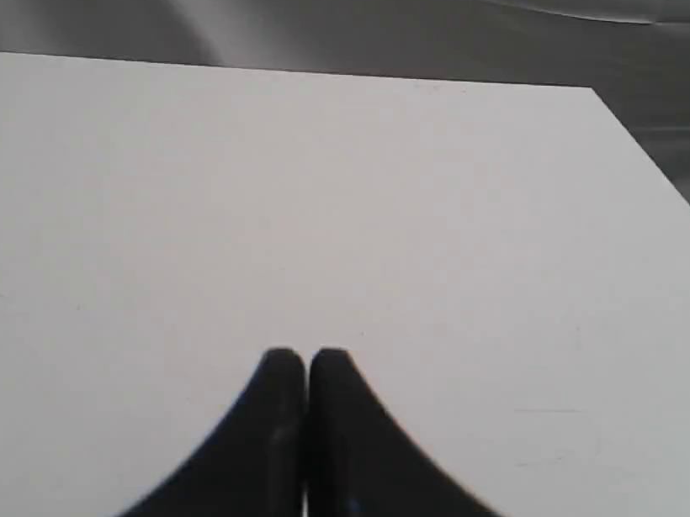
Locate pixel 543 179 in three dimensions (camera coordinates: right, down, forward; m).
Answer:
(0.154, -0.062, 0.599)

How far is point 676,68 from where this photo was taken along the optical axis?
126.0 centimetres

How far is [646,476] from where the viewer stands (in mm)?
359

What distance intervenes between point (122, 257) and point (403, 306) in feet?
0.54

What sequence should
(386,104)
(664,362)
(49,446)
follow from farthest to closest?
(386,104)
(664,362)
(49,446)

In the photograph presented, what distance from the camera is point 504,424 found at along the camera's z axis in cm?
36.9

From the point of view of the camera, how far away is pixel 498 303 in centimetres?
45.1

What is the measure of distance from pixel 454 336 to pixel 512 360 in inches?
1.28

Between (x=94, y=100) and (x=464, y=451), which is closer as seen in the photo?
(x=464, y=451)

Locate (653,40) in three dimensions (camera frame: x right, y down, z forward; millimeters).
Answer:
(490, -348, 1234)

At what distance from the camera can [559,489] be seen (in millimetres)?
343

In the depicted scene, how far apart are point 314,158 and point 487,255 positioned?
0.15 metres

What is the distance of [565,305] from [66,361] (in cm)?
28.6

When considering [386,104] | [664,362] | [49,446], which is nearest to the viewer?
[49,446]

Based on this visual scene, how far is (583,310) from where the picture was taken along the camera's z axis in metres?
0.46

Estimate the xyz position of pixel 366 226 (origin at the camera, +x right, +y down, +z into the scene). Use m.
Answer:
(0.014, -0.021, 0.498)

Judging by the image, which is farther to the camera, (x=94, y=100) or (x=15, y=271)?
(x=94, y=100)

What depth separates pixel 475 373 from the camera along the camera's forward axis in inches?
15.62

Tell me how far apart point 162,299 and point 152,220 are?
79mm

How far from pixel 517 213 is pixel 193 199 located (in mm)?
230

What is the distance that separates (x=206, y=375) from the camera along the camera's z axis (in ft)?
1.19

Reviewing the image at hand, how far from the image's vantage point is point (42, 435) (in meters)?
0.32
